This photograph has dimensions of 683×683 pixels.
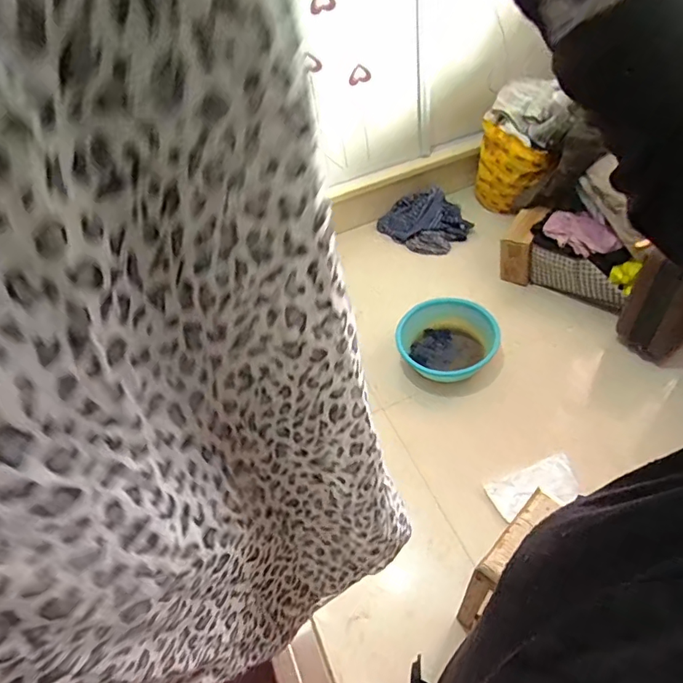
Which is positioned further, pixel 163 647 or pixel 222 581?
pixel 222 581

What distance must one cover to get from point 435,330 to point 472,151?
948 millimetres

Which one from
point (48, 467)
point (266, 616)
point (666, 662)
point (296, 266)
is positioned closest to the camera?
point (666, 662)

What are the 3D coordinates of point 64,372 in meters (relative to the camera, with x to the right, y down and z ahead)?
(-0.103, 0.013, 0.194)

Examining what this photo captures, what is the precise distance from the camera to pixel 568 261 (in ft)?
5.991

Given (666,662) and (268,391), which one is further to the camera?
(268,391)

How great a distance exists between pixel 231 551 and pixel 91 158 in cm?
26.5

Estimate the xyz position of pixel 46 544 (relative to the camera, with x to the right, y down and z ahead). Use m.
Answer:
(-0.117, 0.082, 0.201)

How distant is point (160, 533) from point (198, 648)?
0.502 ft

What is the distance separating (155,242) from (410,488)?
4.218 ft

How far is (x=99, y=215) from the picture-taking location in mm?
189

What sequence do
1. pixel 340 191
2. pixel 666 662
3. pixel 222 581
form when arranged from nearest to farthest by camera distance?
pixel 666 662 → pixel 222 581 → pixel 340 191

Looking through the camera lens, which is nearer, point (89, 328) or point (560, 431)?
point (89, 328)

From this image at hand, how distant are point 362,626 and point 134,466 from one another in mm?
1192

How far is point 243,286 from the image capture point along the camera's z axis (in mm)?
269

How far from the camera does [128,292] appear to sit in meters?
0.213

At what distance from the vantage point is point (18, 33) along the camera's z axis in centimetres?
14.6

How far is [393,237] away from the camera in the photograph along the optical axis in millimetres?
2296

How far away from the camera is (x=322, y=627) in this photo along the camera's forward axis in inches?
47.26

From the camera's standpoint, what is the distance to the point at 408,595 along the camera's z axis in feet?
4.060

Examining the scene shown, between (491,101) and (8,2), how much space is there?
2.239m

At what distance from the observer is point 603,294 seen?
1826 mm

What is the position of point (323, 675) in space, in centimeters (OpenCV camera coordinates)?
(-4.1, 80.0, 111.7)
